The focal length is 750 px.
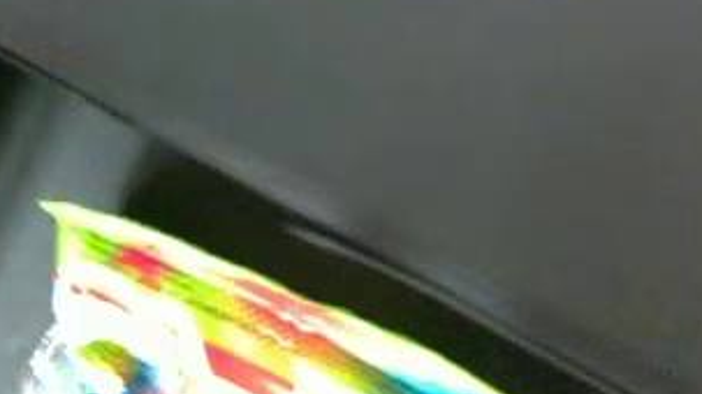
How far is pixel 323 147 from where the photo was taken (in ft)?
0.498

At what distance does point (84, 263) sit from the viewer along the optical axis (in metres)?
0.190

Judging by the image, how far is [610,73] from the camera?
0.184 m

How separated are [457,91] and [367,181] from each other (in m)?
0.032

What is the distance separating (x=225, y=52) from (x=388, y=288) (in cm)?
9.1

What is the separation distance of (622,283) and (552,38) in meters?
0.061

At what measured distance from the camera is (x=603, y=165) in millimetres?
170

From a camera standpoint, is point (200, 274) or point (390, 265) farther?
point (200, 274)

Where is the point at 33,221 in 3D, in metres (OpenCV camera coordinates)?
(-0.100, 0.008, 0.226)

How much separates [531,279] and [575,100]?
4.8cm

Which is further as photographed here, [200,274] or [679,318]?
[200,274]

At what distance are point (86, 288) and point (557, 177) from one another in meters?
0.118

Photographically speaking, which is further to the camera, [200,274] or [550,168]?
[200,274]

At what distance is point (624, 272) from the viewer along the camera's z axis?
0.157 metres

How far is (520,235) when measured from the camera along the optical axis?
0.153m

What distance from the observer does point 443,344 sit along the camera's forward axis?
21.6 cm

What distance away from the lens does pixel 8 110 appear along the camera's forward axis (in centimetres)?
22.7

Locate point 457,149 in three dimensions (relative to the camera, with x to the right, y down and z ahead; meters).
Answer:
(0.021, -0.009, 0.159)

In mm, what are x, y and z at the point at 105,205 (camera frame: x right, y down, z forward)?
(-76, 2, 224)

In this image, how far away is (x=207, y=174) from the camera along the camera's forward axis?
22.3 centimetres

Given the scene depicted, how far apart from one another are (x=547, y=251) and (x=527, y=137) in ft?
0.086
